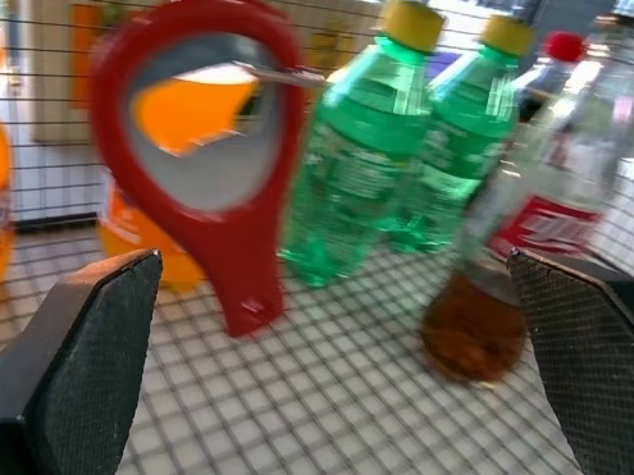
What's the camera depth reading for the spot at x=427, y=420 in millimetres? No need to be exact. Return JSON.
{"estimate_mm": 244}
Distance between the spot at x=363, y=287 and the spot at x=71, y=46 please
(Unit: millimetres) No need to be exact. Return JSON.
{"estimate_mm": 243}
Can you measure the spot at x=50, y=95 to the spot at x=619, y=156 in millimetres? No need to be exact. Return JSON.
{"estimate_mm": 328}
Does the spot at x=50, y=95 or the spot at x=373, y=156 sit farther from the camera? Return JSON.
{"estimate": "spot at x=50, y=95"}
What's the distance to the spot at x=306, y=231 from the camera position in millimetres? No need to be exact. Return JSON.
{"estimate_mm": 287}
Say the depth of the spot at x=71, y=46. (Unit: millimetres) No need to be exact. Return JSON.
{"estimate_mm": 316}
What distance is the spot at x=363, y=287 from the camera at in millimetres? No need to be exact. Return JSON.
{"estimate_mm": 321}
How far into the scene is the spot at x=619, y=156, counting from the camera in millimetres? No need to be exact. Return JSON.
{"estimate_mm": 211}
